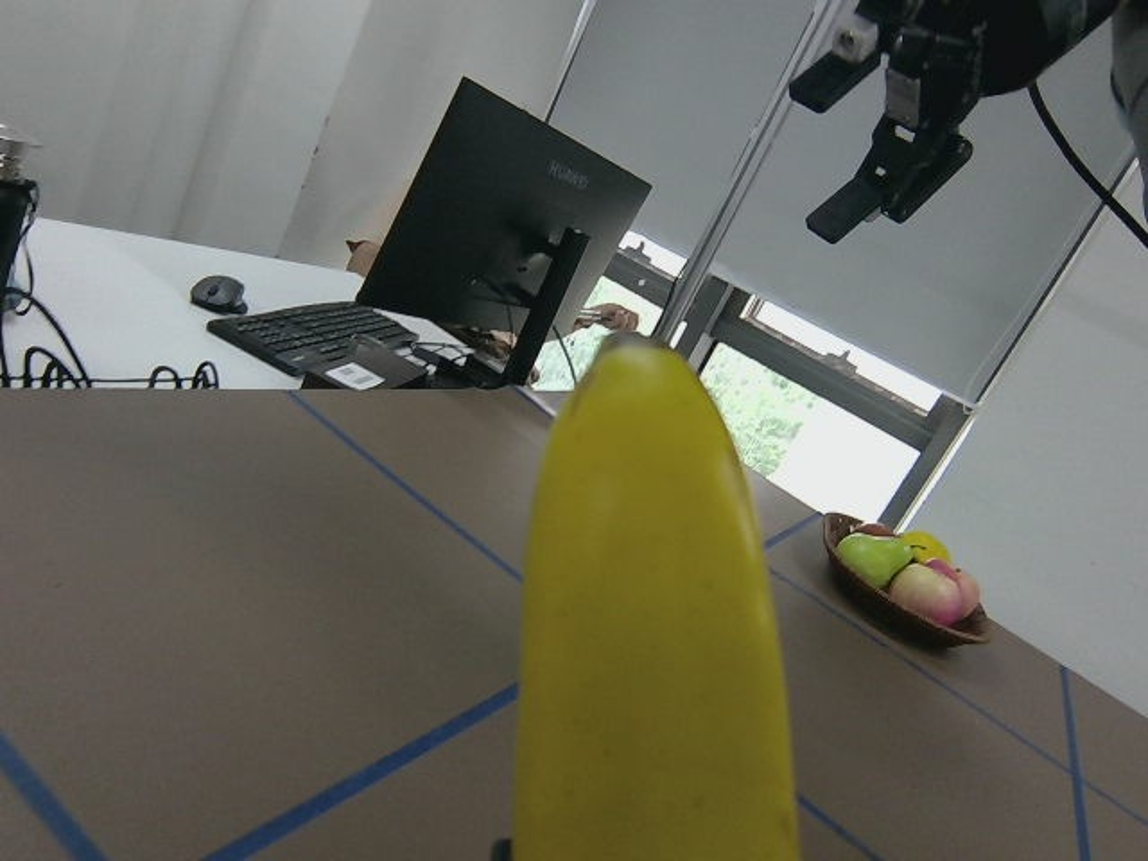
### If the camera had to dodge the green pear, which way should it dodge, right or left?
Left

### Suppose the left side of the image were blacked out. Would the green pear be hidden?
No

### Want the wicker basket @ (874, 601) closer to the image centre? Push it from which side, left or right?
Right

